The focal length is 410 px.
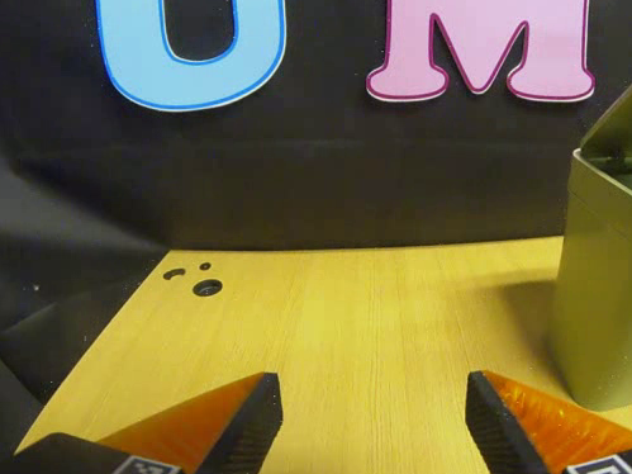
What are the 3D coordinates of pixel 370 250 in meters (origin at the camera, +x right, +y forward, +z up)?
(0.099, 0.736, -0.028)

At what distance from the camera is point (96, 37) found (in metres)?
0.485

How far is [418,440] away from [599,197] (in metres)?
0.330

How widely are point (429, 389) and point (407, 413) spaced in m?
0.047

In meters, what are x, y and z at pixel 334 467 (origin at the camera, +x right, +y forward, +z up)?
(0.010, 0.346, -0.262)

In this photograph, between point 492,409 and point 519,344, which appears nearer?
point 492,409

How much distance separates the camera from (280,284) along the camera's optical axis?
0.672 metres

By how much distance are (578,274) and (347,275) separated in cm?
38.2

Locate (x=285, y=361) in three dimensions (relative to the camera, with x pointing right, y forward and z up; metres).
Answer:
(-0.042, 0.501, -0.183)

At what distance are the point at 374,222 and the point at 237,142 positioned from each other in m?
0.270

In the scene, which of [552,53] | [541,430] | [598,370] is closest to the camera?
[541,430]

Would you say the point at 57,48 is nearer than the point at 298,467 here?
No

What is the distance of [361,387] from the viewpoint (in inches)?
17.65

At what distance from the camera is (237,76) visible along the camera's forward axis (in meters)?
0.519

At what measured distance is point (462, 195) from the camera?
0.623m

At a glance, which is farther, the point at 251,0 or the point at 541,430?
the point at 251,0

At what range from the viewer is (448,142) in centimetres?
56.6

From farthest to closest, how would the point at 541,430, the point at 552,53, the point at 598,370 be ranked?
the point at 552,53, the point at 598,370, the point at 541,430

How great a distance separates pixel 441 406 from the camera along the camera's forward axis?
40.1 cm

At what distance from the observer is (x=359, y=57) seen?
1.632 ft

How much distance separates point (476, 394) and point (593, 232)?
30.0 centimetres

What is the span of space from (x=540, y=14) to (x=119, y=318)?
82.7 centimetres

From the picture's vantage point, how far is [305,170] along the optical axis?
2.037 feet
